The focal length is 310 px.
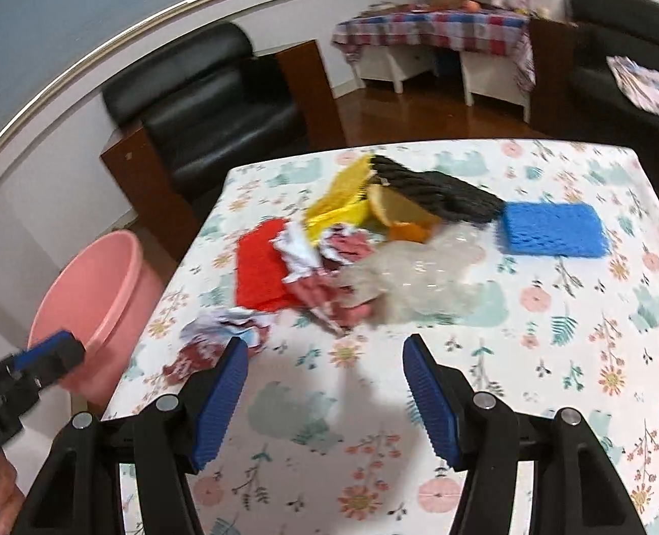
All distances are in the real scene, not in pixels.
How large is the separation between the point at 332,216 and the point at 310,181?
10.8cm

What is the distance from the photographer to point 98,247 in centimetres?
35.4

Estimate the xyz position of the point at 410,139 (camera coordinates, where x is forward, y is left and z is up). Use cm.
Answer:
(130.4, -36.8, 58.1)

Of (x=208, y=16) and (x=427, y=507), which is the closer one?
(x=427, y=507)

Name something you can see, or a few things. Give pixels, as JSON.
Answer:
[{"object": "clear plastic bag", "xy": [424, 281]}]

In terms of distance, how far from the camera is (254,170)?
375 millimetres

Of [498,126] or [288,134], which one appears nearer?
[288,134]

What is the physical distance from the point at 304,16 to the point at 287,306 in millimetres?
2023

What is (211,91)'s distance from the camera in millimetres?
1223

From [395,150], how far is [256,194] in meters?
0.166

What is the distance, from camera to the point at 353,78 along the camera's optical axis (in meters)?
1.922

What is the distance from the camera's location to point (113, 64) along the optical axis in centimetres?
103.3

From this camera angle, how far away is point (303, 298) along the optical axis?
7.67 inches

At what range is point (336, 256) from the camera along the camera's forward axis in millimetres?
211

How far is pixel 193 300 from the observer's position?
0.882 ft

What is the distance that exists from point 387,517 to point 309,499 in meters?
0.045

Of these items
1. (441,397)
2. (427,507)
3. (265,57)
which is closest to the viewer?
(441,397)

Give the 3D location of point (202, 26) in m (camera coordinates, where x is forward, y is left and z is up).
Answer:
(1.183, 0.677, 1.283)
